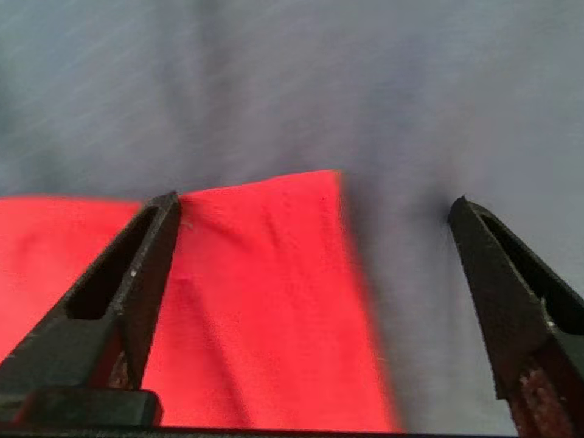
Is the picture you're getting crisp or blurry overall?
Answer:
Mostly blurry and soft
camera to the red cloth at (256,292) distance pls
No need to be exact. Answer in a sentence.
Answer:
The distance from the camera to the red cloth at (256,292) is 13 centimeters.
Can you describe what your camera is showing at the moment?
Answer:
My two dark gripper fingers are open over a bright red piece of fabric, with a blurry blue-grey, cloth-like surface behind it.
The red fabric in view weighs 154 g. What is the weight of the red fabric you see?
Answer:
154 g
